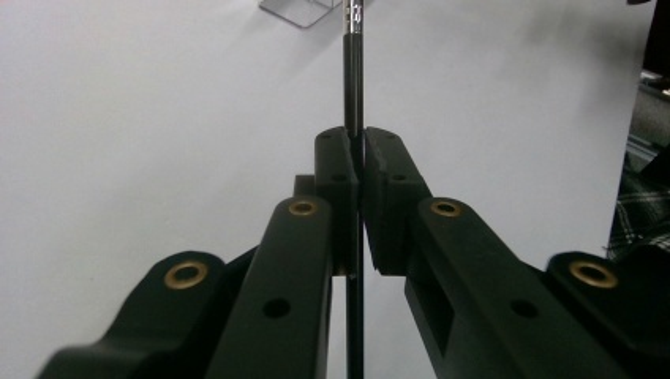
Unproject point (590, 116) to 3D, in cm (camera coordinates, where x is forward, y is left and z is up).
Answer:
(28.7, -21.8, 6.2)

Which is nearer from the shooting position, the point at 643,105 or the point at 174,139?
the point at 174,139

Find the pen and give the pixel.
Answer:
(353, 11)

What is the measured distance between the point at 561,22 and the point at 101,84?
439 millimetres

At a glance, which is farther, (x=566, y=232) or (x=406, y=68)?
(x=406, y=68)

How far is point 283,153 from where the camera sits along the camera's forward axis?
23.6cm

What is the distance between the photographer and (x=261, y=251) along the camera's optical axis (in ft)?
0.21

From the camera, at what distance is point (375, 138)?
11.0 centimetres

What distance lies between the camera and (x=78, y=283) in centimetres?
17.8

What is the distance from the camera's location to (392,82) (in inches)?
11.20

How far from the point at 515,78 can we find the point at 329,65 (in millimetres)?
168

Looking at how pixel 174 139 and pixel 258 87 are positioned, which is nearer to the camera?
pixel 174 139

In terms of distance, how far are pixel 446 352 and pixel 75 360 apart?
60 millimetres

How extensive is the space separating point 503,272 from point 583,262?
0.02 metres

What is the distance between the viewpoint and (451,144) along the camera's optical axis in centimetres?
25.6

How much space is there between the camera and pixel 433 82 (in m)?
0.29

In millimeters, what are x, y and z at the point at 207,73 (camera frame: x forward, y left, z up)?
(269, 99, 91)

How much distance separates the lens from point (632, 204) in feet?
1.01
